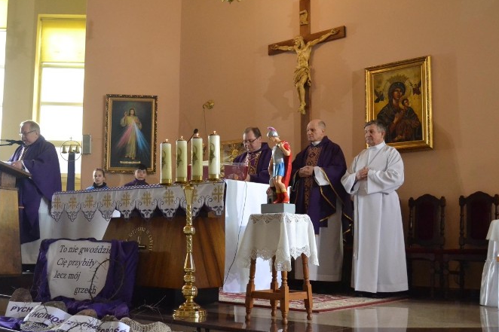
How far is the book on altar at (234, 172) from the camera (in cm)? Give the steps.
Opposite edges: (223, 170), (247, 170)
Physical span ≈ 22.5 cm
Span in the image = 247 − 223 = 24 px
Focal length ≈ 580 px
Depth = focal length × physical span ÷ span in the image = 580 × 22.5 ÷ 24 = 543.8 cm
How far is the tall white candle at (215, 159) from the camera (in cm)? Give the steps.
Opposite edges: (214, 131), (214, 180)
Physical span ≈ 36.9 cm
Span in the image = 180 − 131 = 49 px
Depth = focal length × physical span ÷ span in the image = 580 × 36.9 ÷ 49 = 436.8 cm
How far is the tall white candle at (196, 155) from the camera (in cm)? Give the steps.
Opposite edges: (197, 133), (196, 182)
Physical span ≈ 35.9 cm
Span in the image = √((197 − 196)² + (182 − 133)²) = 49 px
Depth = focal length × physical span ÷ span in the image = 580 × 35.9 ÷ 49 = 424.9 cm
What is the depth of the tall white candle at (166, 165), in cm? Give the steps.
Opposite edges: (166, 139), (165, 185)
Physical span ≈ 34.9 cm
Span in the image = √((166 − 165)² + (185 − 139)²) = 46 px
Depth = focal length × physical span ÷ span in the image = 580 × 34.9 ÷ 46 = 440.0 cm
